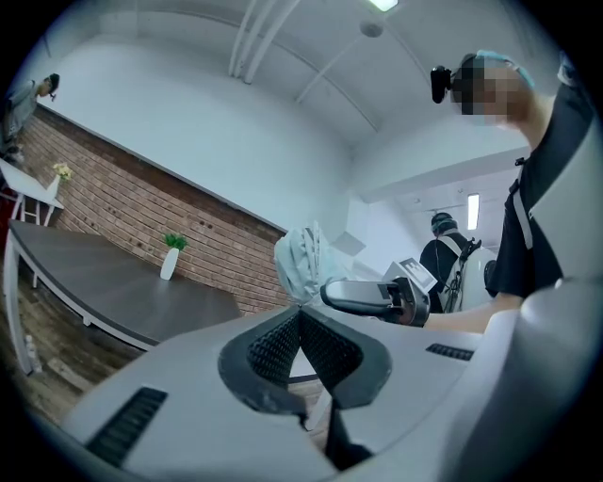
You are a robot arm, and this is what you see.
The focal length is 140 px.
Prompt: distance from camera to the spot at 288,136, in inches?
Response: Around 54.1in

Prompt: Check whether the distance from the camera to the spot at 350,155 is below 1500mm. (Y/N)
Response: N

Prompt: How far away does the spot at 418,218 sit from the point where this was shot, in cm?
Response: Around 292.0cm

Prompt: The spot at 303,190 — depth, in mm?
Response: Around 1419mm

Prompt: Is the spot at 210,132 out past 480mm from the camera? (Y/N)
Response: Y

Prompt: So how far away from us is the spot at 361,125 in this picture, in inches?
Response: Around 64.7in

